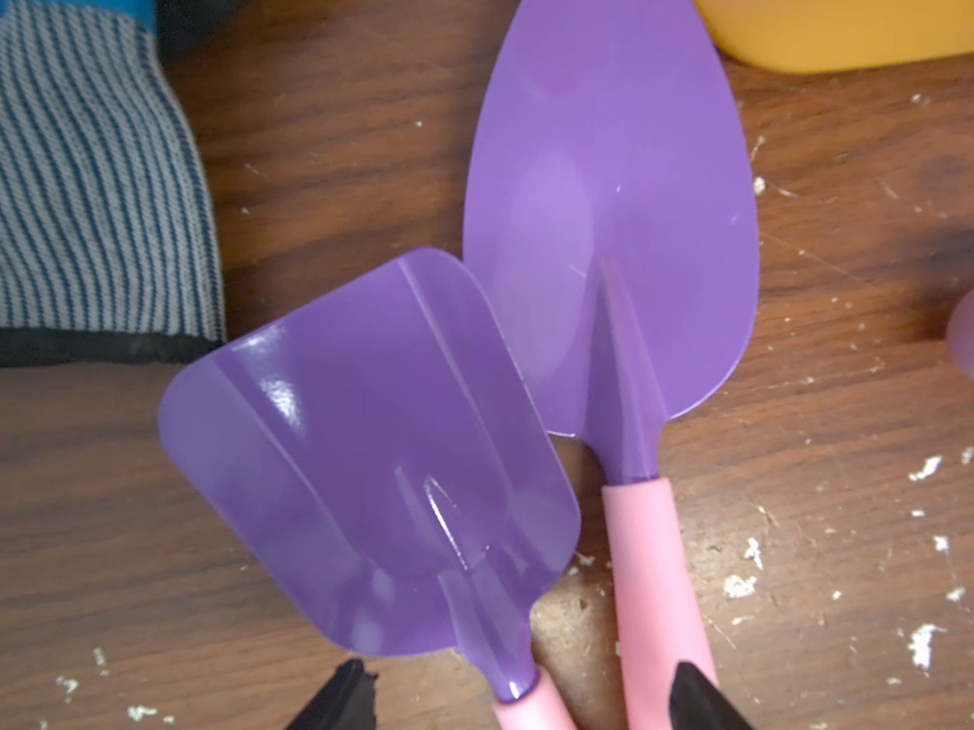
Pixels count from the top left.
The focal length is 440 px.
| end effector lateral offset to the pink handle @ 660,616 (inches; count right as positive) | 1.4 |
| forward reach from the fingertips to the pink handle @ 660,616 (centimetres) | 1.2 |
